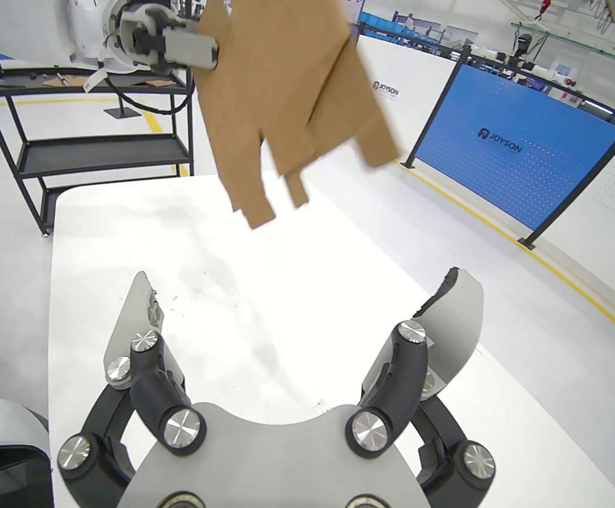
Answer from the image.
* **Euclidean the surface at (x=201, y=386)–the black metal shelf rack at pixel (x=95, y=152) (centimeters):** 143.0
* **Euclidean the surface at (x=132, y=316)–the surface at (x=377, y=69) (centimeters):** 398.7
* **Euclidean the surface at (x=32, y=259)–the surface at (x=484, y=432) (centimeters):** 173.7
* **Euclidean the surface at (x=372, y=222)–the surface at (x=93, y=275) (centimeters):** 189.4
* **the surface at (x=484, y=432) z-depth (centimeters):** 34.5
